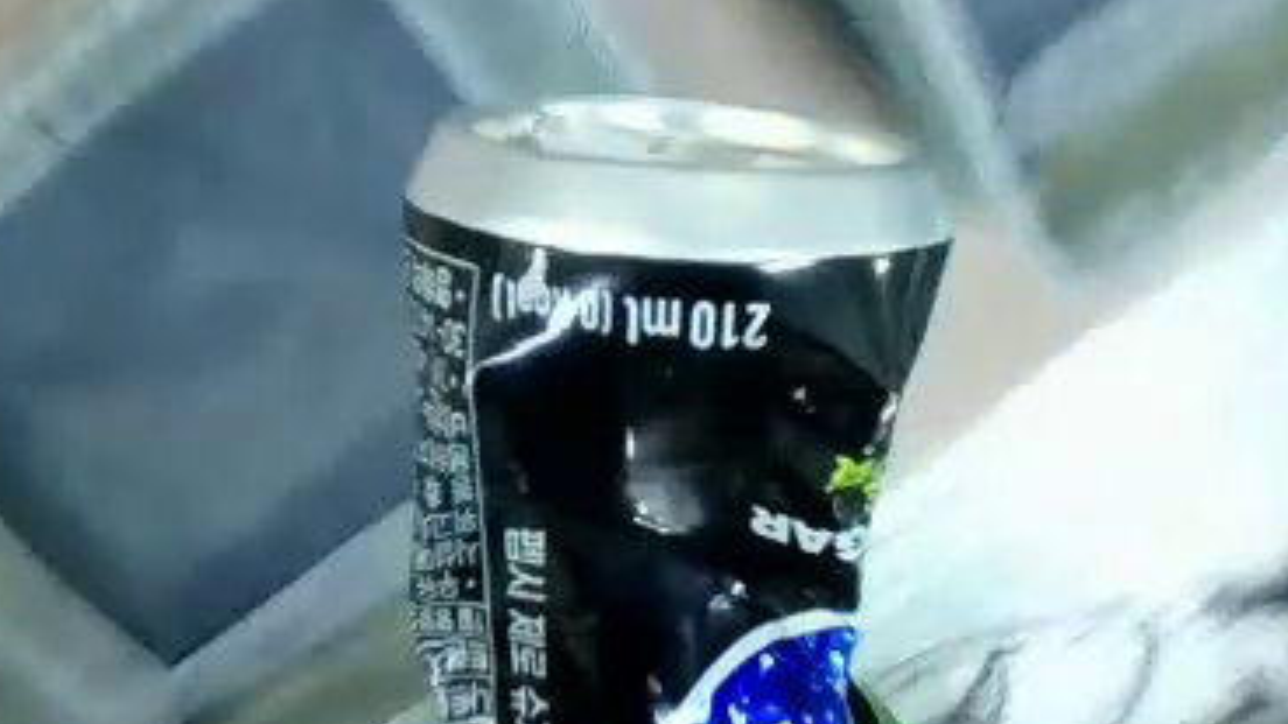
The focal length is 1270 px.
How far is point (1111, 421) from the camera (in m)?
0.684
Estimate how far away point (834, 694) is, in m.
0.115
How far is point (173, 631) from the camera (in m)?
0.426
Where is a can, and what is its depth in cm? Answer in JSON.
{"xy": [673, 295], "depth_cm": 10.2}
